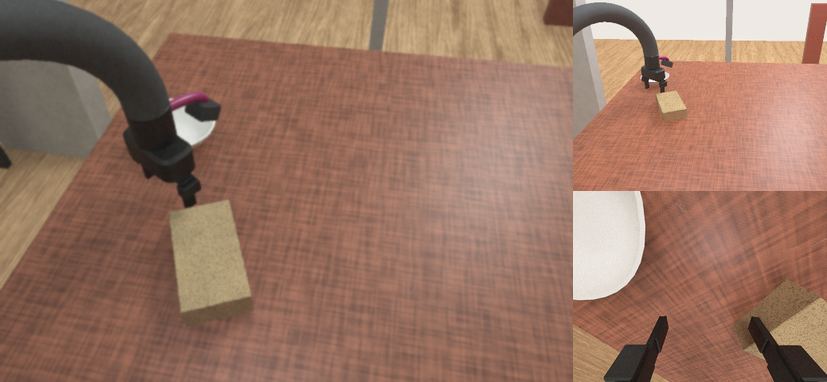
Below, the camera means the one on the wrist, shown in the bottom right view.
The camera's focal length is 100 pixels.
**camera to the point at (763, 282) distance pls**
11.4cm.

**what depth is the point at (662, 196) at**
7.9cm.

**Distance of the point at (820, 238) from the lens?**
9.4cm.

**From this vantage point, how far off is the box @ (793, 323)?**
9.2cm.

**Note to self: check how much farther the point at (605, 326) is from the camera than the point at (771, 243).**
5.0cm.

